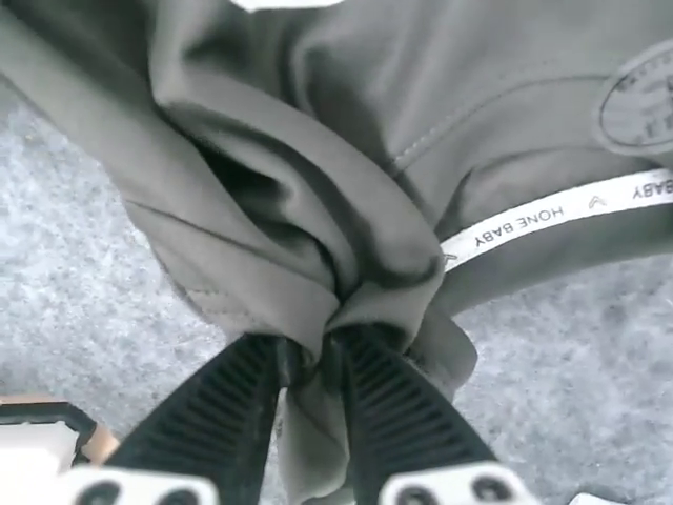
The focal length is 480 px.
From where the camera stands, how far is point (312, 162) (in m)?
0.13

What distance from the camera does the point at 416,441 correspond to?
0.09 m

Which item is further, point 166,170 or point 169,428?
point 166,170

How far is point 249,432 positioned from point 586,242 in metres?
0.11

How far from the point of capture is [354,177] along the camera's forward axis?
0.413ft

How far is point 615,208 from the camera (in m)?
0.14

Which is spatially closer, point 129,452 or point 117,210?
point 129,452

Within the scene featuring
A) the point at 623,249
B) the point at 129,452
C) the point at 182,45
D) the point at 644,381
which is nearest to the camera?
the point at 129,452

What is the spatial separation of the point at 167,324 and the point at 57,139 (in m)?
0.07

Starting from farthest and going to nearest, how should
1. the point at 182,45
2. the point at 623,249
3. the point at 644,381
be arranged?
1. the point at 644,381
2. the point at 623,249
3. the point at 182,45

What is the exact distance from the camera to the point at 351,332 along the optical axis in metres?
0.12

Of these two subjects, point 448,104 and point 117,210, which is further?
point 117,210

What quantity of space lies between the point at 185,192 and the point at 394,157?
0.06 m

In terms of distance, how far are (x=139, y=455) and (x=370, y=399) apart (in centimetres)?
4.4

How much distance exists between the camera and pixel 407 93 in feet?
0.41

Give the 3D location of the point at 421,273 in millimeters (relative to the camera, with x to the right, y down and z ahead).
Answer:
(25, 7, 134)

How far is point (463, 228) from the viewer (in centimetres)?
14.3

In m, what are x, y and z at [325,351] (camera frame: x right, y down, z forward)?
(-0.002, 0.027, 0.125)

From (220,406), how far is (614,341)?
0.14m

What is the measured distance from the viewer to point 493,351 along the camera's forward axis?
0.17 metres

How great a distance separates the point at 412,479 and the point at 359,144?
0.09 m

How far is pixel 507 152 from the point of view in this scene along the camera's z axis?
0.13 metres

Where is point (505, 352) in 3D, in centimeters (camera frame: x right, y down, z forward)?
(6.3, 3.8, 17.4)
